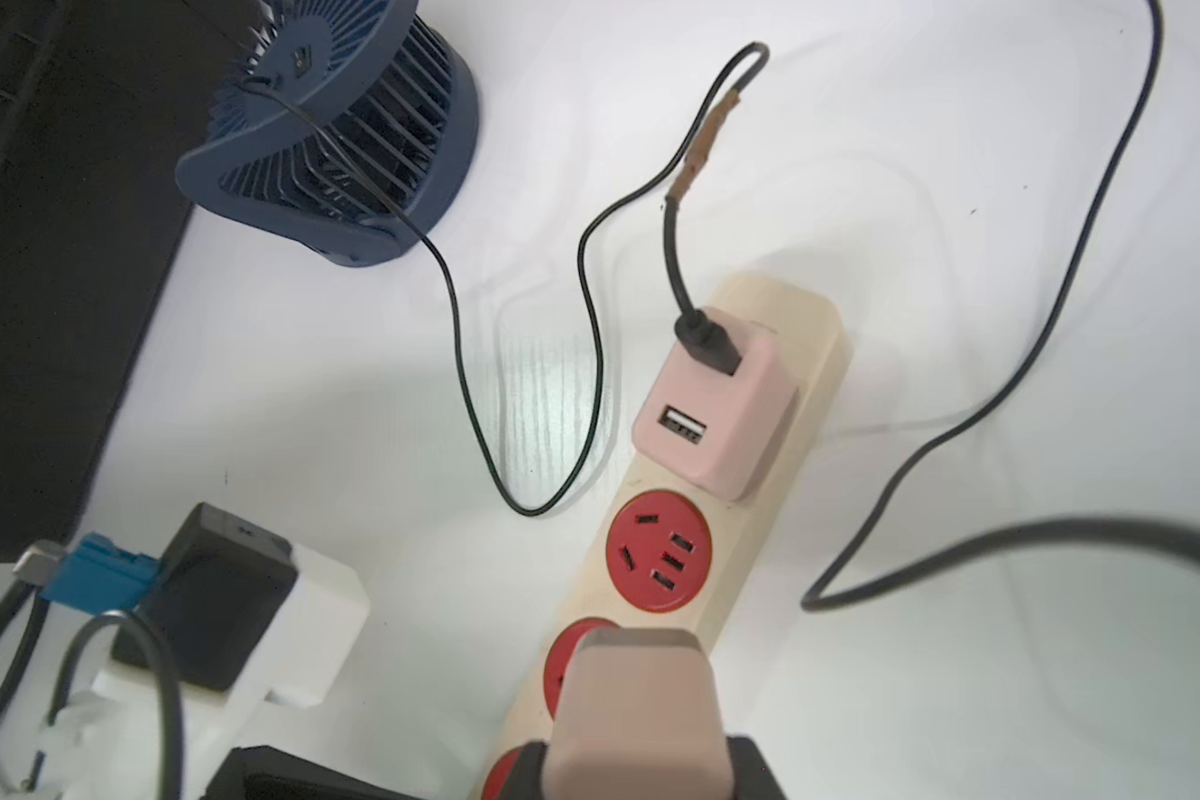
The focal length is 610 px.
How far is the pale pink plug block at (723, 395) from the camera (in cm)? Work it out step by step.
Actual size: about 4.4 cm
Edges: (682, 477), (758, 326)
Apparent size = sqrt((758 - 682)^2 + (477 - 326)^2) = 169 px
Depth = focal length * actual size / apparent size = 610 * 4.4 / 169 = 15.9 cm
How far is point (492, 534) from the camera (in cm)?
26.9
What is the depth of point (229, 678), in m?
0.145
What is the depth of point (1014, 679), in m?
0.182
